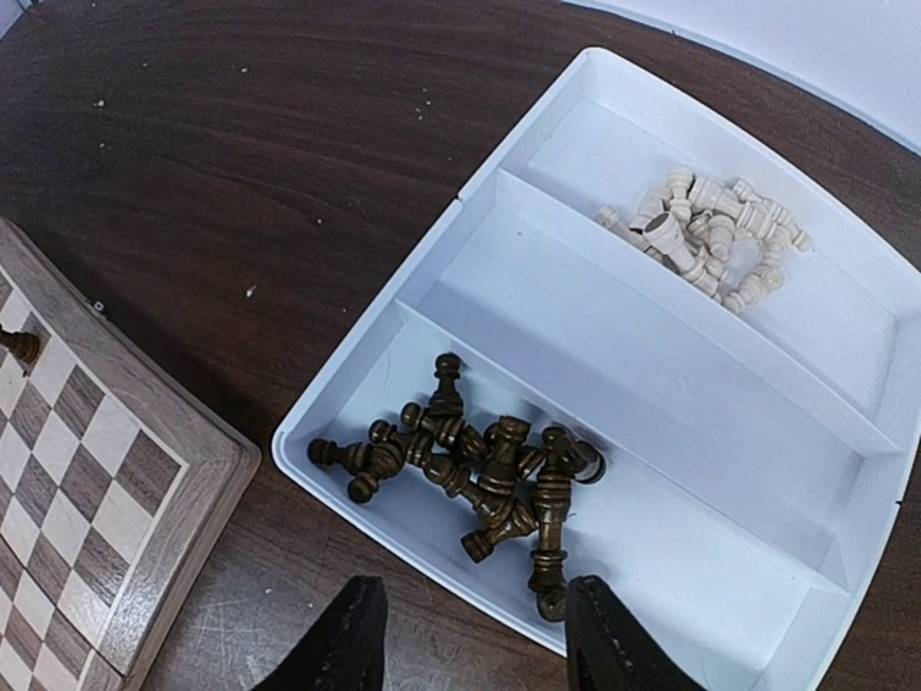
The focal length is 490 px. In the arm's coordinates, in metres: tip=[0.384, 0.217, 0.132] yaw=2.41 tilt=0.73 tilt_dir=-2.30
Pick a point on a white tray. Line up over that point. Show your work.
White tray: at (759, 432)
Where the gripper would land: (475, 550)
Gap right in the image ≈ 0.145 m
Gap up in the image ≈ 0.045 m
Image right, in the arm's axes = (cos(yaw), sin(yaw)) = (cos(2.41), sin(2.41)) = (-0.744, 0.668)
Image up, in the arm's axes = (-sin(yaw), cos(yaw)) = (-0.668, -0.744)
Move = gap right × image right + gap up × image up = 0.145 × (-0.744, 0.668) + 0.045 × (-0.668, -0.744) = (-0.138, 0.063) m
New position = tip + move = (0.384, 0.217) + (-0.138, 0.063) = (0.246, 0.280) m
Distance to move = √((-0.138)² + 0.063²) = 0.152 m
Lined up to begin with (within 0.02 m)? 0.152 ≥ 0.02, so no
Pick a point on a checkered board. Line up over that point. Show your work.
Checkered board: at (91, 481)
Where the gripper would land: (475, 550)
Gap right in the image ≈ -0.191 m
Gap up in the image ≈ 0.017 m
Image right, in the arm's axes = (cos(yaw), sin(yaw)) = (cos(2.41), sin(2.41)) = (-0.744, 0.668)
Image up, in the arm's axes = (-sin(yaw), cos(yaw)) = (-0.668, -0.744)
Move = gap right × image right + gap up × image up = -0.191 × (-0.744, 0.668) + 0.017 × (-0.668, -0.744) = (0.131, -0.140) m
New position = tip + move = (0.384, 0.217) + (0.131, -0.140) = (0.515, 0.077) m
Distance to move = √(0.131² + (-0.140)²) = 0.192 m
Lined up to begin with (within 0.02 m)? 0.192 ≥ 0.02, so no
